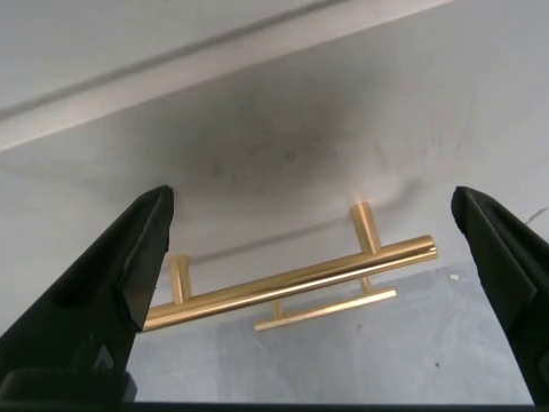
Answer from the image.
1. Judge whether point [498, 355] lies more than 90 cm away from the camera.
No
